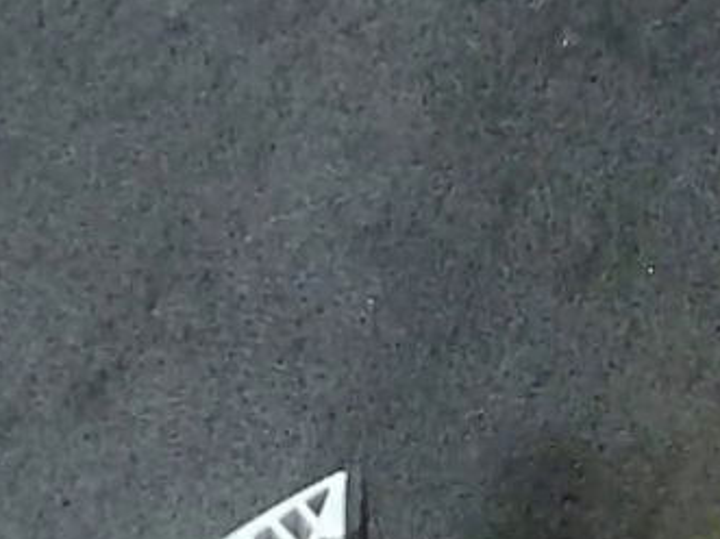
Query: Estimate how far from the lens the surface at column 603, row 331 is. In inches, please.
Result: 6 in
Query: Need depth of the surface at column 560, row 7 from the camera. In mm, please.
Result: 168 mm
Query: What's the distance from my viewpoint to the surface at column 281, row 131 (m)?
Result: 0.17 m
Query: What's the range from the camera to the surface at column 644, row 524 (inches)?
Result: 6 in
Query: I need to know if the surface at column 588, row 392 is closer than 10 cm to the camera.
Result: no
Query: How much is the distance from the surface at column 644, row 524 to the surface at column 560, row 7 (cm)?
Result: 9 cm
